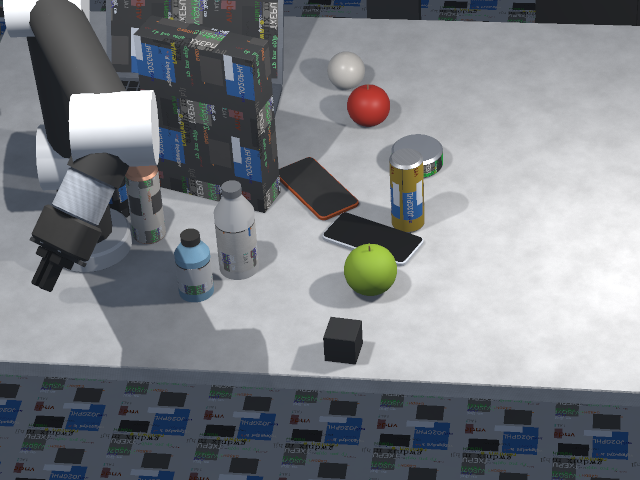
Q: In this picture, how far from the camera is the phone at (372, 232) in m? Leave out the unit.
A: 3.29
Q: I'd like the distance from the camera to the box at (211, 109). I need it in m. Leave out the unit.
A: 3.26
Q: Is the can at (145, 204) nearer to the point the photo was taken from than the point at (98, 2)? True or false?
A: true
